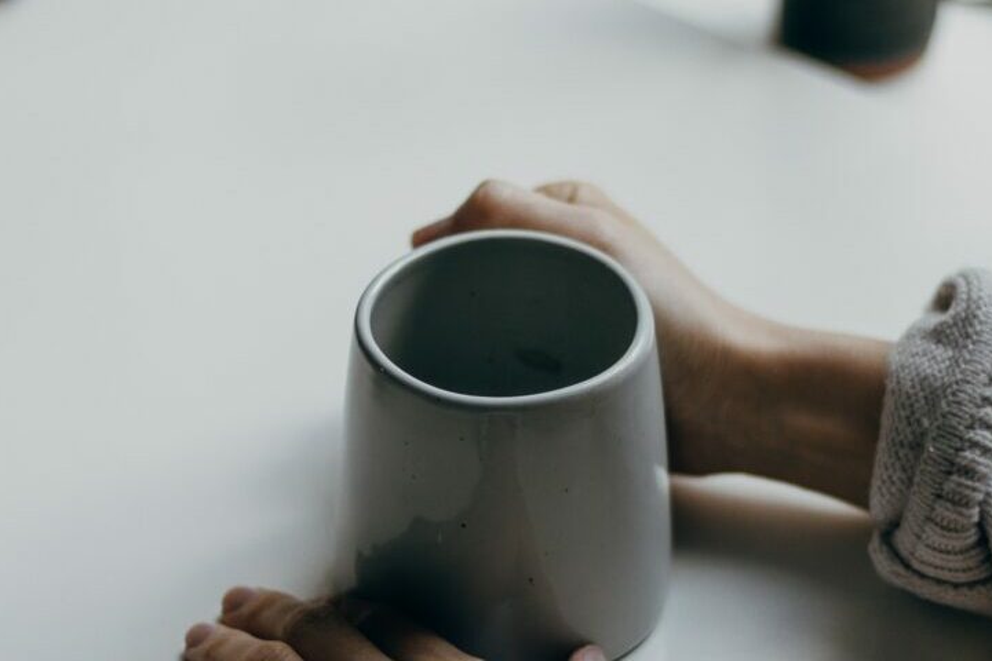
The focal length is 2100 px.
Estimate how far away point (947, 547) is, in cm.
55.4
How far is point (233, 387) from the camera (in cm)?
65.5
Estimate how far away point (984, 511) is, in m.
0.556
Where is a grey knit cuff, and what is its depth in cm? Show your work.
Location: (955, 439)
Edge pixels: (929, 598), (983, 270)
Span in pixels = √((983 - 929)² + (598 - 270)²) = 332 px
Physical span ≈ 9.0 cm
Distance from the camera = focal length × physical span / span in pixels = 2100 × 9.0 / 332 = 56.9 cm
